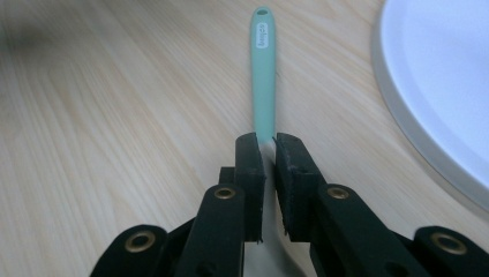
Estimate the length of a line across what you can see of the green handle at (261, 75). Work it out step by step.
True span ≈ 1.2 cm
Edges: (252, 75), (276, 75)
Span in the image = 276 − 252 = 24 px
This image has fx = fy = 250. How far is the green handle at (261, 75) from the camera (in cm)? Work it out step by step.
Depth = focal length × true span ÷ span in the image = 250 × 1.2 ÷ 24 = 12.5 cm
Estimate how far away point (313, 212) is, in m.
0.07
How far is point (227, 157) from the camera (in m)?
0.13
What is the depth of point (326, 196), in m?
0.07
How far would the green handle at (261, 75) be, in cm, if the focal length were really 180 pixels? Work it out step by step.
Depth = focal length × true span ÷ span in the image = 180 × 1.2 ÷ 24 = 9.0 cm
